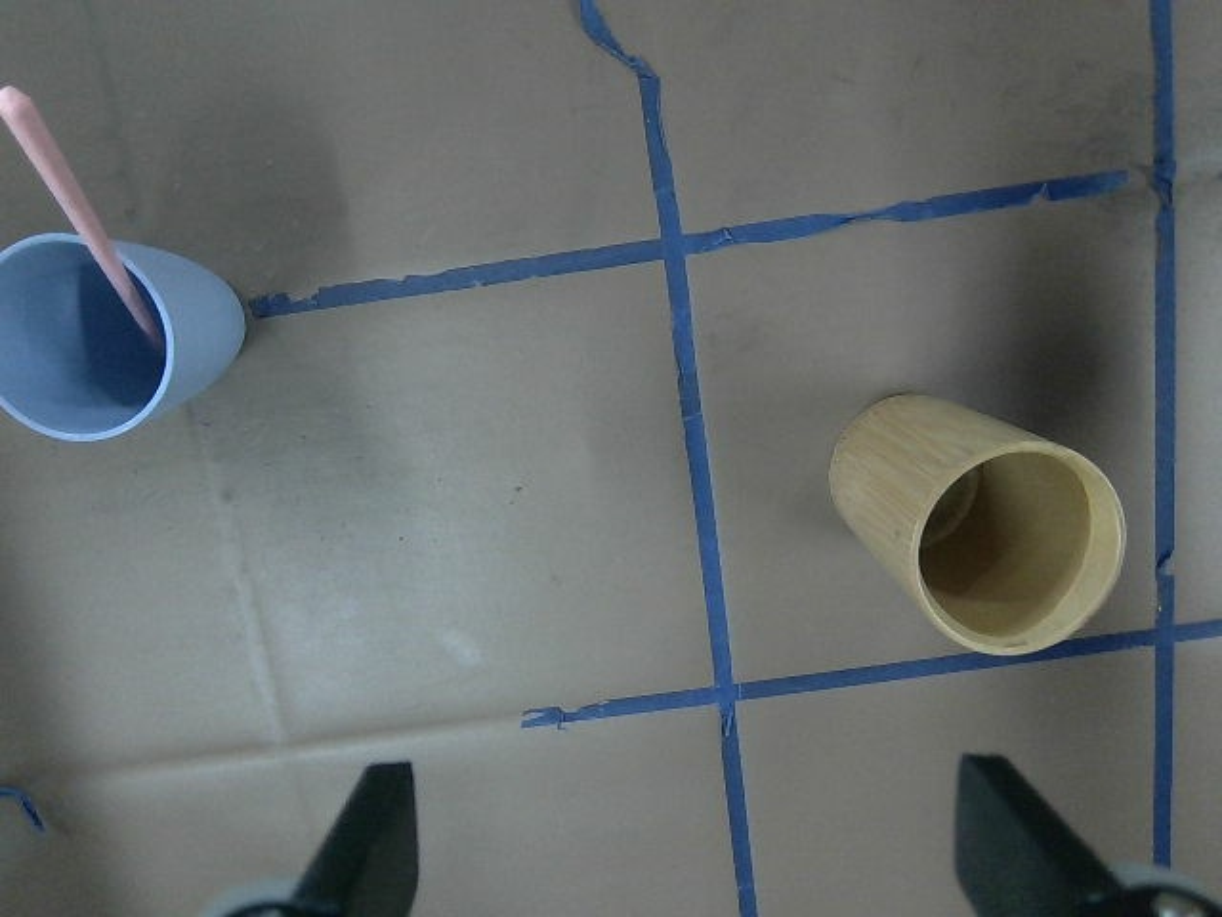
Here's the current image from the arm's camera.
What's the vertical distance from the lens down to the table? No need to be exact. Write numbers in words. Forty-four centimetres
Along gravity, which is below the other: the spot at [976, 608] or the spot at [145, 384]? The spot at [145, 384]
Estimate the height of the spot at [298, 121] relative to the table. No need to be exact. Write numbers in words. Zero centimetres
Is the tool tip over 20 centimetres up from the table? Yes
